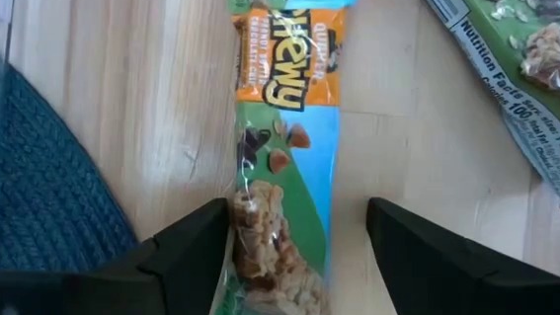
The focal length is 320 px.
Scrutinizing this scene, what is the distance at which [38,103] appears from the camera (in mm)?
104

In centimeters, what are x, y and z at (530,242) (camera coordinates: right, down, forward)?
(8.7, 3.0, 11.3)

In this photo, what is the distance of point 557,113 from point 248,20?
0.310ft

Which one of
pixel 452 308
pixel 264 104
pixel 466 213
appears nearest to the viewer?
pixel 452 308

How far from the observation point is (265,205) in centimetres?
9.0

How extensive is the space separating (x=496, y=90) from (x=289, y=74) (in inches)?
2.59

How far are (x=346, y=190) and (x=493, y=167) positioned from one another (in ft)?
0.170

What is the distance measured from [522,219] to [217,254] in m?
0.105

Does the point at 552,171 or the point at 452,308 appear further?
the point at 552,171

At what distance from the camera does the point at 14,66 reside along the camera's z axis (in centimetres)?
10.5

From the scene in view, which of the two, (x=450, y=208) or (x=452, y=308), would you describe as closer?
(x=452, y=308)

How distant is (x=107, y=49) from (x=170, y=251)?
77 millimetres

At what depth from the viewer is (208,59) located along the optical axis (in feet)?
0.353

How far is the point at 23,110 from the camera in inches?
4.07

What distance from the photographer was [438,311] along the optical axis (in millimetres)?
70

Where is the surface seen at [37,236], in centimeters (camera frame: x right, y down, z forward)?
(-8.1, 2.6, 10.3)

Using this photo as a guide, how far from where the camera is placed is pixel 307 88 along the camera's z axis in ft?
0.305

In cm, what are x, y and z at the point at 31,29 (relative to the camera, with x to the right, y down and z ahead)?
(-8.5, -4.4, 10.5)

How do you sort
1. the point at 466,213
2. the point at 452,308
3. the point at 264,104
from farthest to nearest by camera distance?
the point at 466,213
the point at 264,104
the point at 452,308

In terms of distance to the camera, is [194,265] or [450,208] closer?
[194,265]

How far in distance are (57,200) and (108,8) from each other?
0.220ft

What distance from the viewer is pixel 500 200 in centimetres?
11.2

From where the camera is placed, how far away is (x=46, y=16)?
0.105 metres
